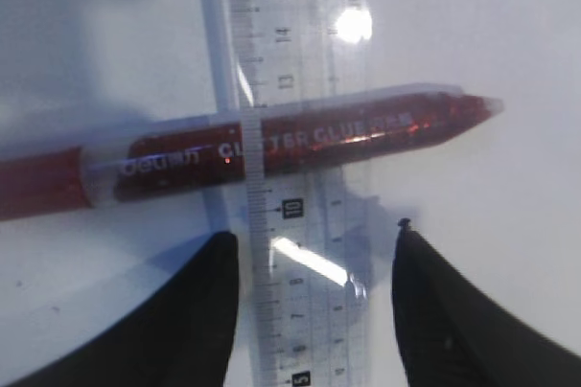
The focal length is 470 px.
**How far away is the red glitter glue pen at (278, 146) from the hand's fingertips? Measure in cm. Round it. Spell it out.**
four centimetres

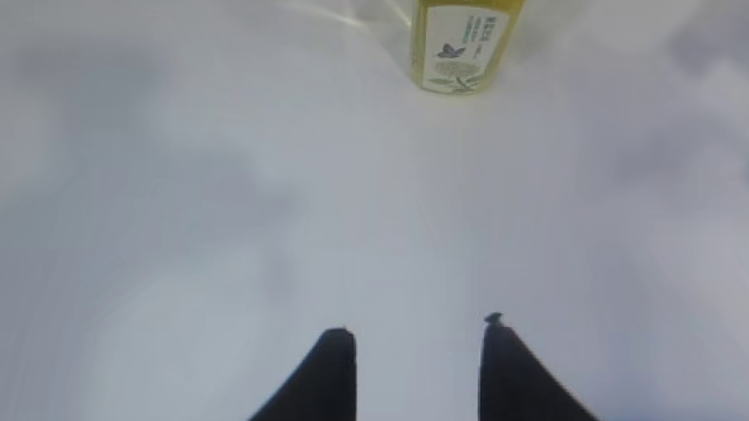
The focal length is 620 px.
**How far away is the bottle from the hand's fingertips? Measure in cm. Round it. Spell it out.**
twenty-five centimetres

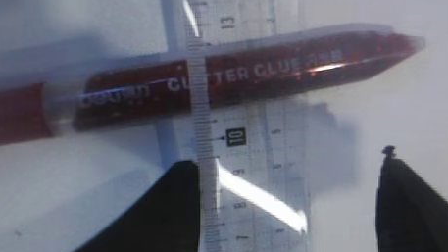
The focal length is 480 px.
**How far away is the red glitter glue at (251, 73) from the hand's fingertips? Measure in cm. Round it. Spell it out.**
three centimetres

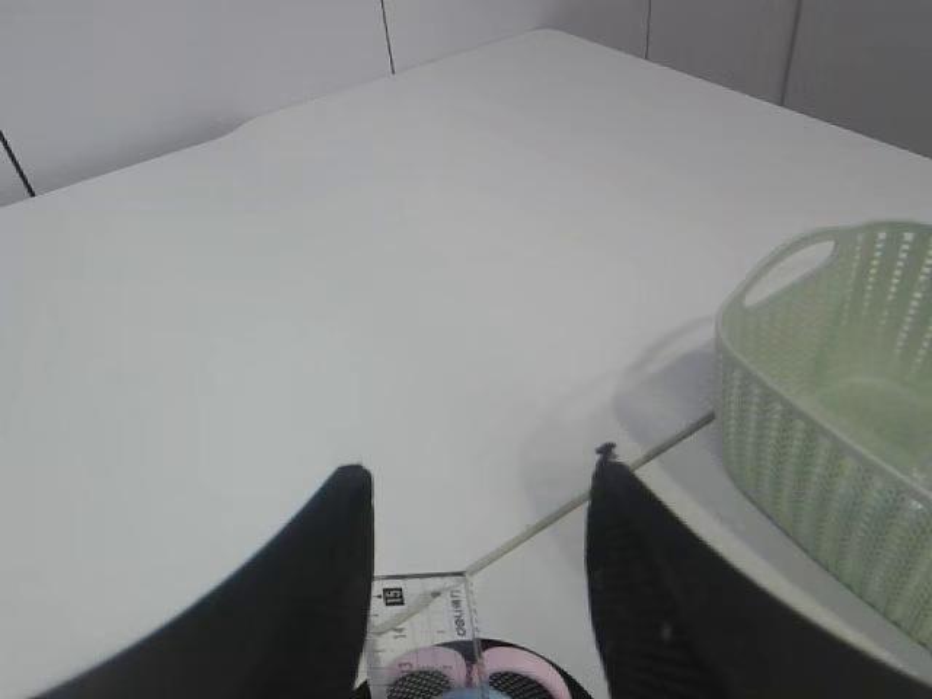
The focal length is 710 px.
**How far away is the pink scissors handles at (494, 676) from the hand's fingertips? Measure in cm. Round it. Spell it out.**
nine centimetres

